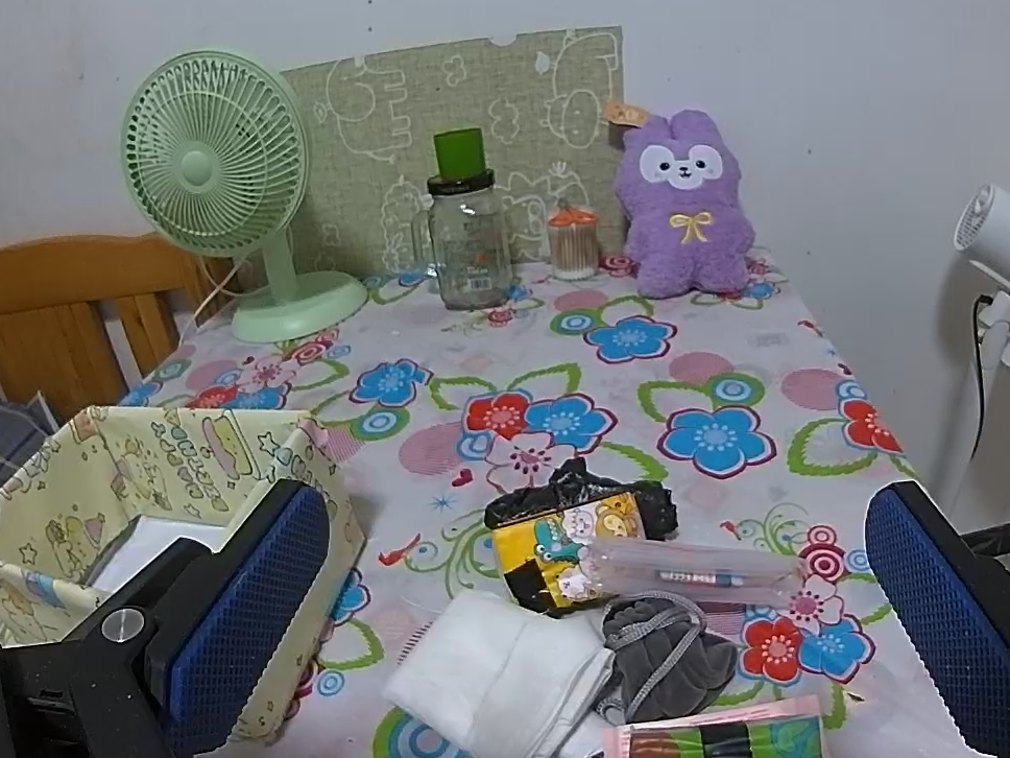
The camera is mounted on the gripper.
> If the yellow fabric box at (187, 454) were pushed to the right in the image, would it end up nearer the photo's centre?
Yes.
> Does the grey drawstring pouch at (667, 653) fall short of being as close to the camera as the purple plush rabbit?
No.
> If the camera may only move in a straight line, which of the yellow-black cartoon pouch at (568, 543) or the purple plush rabbit is the longer trip to bump?
The purple plush rabbit.
